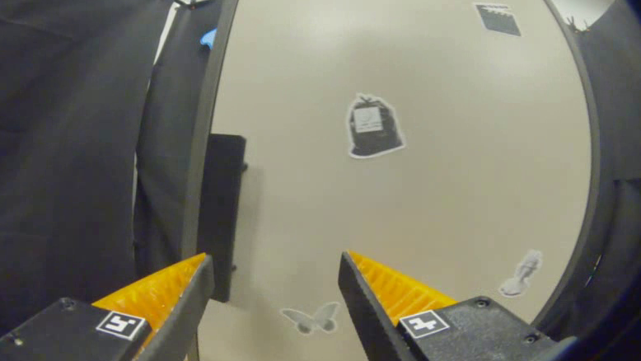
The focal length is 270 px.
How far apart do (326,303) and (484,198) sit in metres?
0.162

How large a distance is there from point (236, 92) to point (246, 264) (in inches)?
7.06

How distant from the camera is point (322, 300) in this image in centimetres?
20.9

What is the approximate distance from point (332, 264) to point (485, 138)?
16.9 cm

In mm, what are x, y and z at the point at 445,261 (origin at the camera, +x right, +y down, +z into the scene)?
(104, 76, 190)

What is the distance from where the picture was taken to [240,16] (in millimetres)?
224

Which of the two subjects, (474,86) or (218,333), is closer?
(474,86)

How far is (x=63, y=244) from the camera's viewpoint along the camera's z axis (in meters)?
0.339

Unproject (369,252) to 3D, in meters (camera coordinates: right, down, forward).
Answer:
(0.040, 0.065, 0.201)

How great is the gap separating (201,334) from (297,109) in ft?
0.961

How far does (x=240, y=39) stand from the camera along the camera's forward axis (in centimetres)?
22.2

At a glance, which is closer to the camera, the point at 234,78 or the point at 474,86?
the point at 474,86

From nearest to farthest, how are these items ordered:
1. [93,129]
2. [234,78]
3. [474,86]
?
[474,86]
[234,78]
[93,129]

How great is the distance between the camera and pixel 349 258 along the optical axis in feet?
0.482

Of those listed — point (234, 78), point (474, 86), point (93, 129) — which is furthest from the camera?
point (93, 129)

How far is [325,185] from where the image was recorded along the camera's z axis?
0.679 ft

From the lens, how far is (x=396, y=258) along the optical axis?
19.8 cm

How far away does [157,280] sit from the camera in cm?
10.5

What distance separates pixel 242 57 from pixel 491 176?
0.833 feet

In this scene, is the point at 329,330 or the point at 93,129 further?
the point at 93,129

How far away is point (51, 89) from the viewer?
0.318 metres

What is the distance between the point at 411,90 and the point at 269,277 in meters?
0.213

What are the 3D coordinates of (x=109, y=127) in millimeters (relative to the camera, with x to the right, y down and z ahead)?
(-486, -132, 461)
